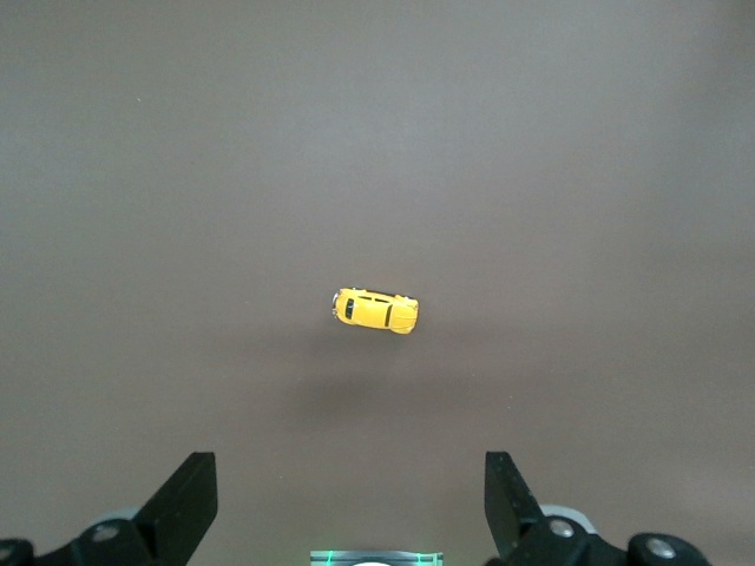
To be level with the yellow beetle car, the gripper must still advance 412 millimeters.
